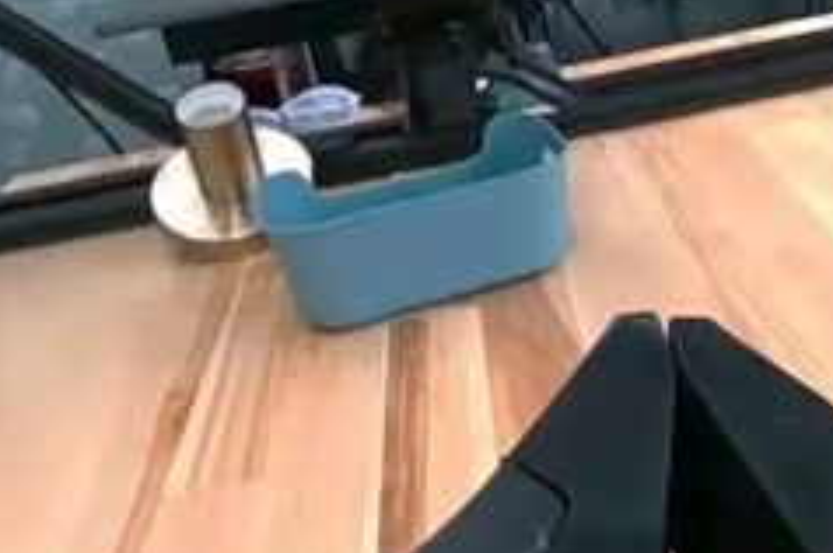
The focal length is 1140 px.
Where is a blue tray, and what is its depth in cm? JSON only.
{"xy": [390, 250], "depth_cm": 53.5}
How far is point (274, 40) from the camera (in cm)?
116.8
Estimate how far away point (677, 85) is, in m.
0.795
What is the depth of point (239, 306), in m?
0.601
